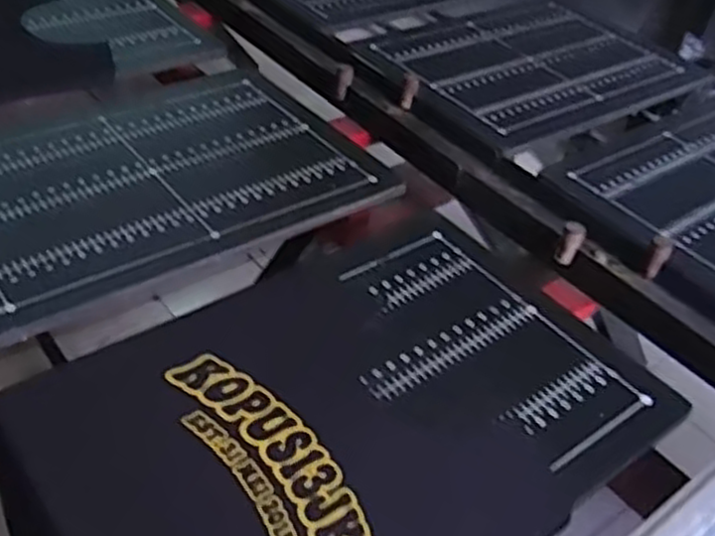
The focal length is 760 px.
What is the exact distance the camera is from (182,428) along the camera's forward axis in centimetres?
71.3

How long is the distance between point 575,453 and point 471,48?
0.85 meters

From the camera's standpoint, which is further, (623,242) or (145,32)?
(145,32)

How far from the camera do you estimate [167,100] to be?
1.14 metres

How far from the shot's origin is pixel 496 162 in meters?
1.09

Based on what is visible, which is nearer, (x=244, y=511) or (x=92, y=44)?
(x=244, y=511)

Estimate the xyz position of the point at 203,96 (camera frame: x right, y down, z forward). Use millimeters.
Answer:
(-236, -261, 1156)

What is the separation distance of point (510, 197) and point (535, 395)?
1.158ft

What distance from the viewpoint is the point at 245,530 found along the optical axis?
65.5 centimetres

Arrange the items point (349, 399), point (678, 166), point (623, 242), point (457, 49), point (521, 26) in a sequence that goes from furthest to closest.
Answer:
point (521, 26) > point (457, 49) > point (678, 166) > point (623, 242) > point (349, 399)

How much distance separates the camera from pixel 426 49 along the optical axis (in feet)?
4.44

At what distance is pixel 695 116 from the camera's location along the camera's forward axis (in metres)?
1.30

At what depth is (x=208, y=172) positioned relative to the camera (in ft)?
3.36

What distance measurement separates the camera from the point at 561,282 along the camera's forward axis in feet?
3.15

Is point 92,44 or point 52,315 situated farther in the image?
point 92,44

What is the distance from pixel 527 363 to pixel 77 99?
0.73 m

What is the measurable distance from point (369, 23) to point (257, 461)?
992 millimetres

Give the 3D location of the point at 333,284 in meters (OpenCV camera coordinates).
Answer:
(-0.029, 0.019, 0.885)

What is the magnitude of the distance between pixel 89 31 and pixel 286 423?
2.690ft

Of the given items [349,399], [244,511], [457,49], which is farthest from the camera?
[457,49]

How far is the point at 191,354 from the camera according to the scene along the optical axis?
2.532 feet

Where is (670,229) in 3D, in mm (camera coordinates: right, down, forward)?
(424, -52, 1064)

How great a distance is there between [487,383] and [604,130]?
60.8cm
